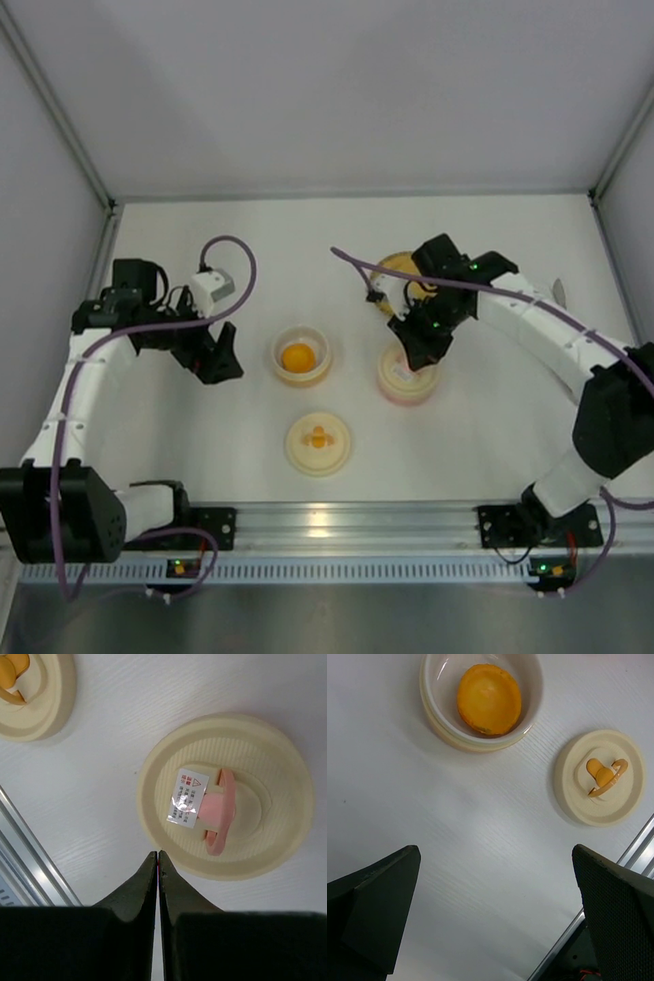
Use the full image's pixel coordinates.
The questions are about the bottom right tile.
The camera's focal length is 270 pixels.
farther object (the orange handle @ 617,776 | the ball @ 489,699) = The orange handle.
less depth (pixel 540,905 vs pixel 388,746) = Pixel 388,746.
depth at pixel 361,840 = 27.1 cm.
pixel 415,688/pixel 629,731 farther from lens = Pixel 629,731.
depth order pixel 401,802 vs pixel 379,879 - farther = Pixel 401,802.
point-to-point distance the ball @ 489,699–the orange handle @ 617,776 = 16.4 cm.
